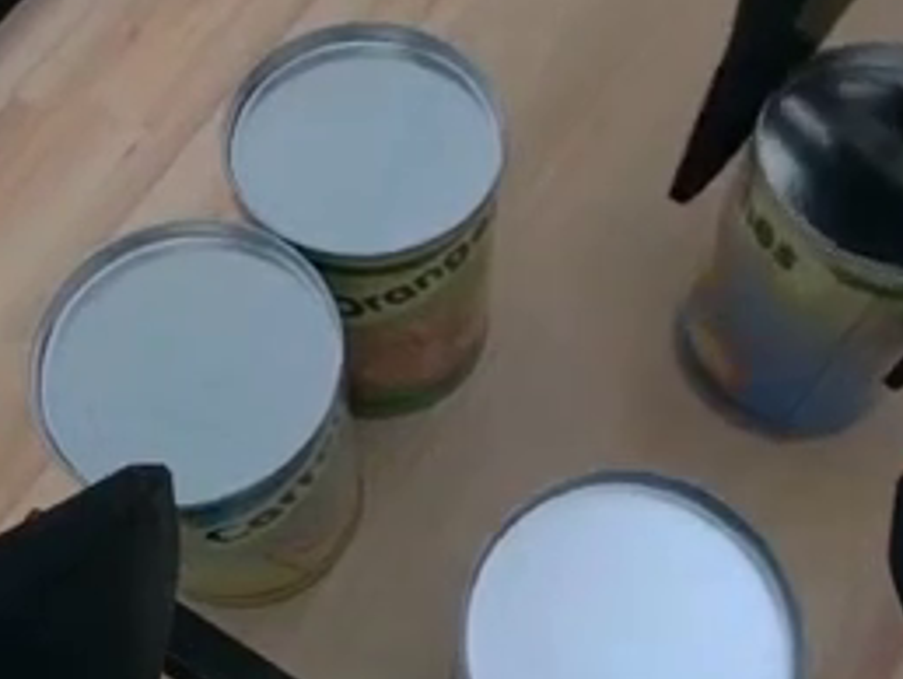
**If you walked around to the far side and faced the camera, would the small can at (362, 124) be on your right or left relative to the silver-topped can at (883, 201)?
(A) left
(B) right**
B

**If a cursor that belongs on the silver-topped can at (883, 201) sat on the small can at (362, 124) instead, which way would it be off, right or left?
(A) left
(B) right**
A

